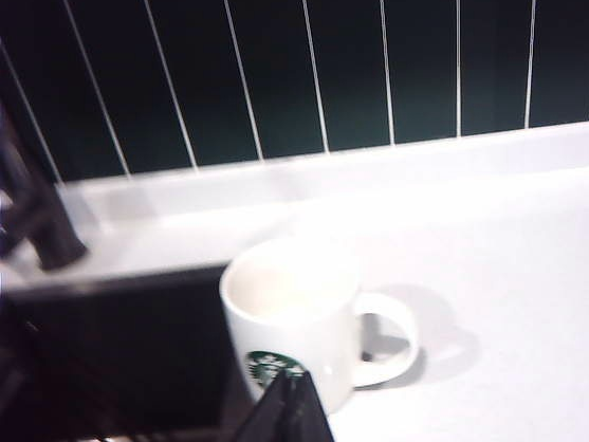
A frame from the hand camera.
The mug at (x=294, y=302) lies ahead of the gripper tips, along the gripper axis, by 0.199 metres.
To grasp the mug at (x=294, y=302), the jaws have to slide left.
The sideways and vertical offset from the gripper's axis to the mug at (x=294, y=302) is 0.032 metres to the left and 0.164 metres down.
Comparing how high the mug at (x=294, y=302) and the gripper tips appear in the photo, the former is higher.
